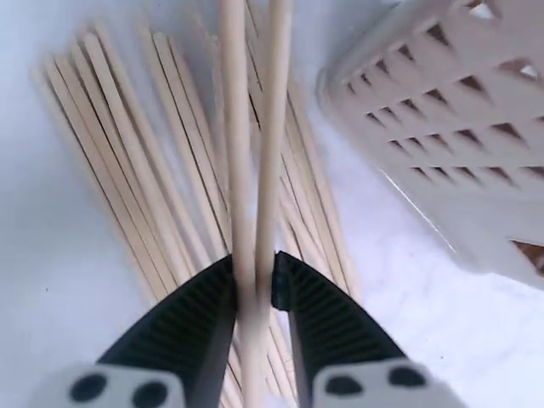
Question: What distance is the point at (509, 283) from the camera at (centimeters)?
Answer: 23.7 cm from the camera.

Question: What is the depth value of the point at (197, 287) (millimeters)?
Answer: 112 mm, roughly.

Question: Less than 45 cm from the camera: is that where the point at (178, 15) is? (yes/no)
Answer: Yes.

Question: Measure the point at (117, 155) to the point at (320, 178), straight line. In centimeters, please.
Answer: 10.4 cm or so.

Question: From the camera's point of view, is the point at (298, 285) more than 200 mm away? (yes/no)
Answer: No.

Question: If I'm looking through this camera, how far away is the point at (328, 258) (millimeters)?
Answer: Around 213 mm.

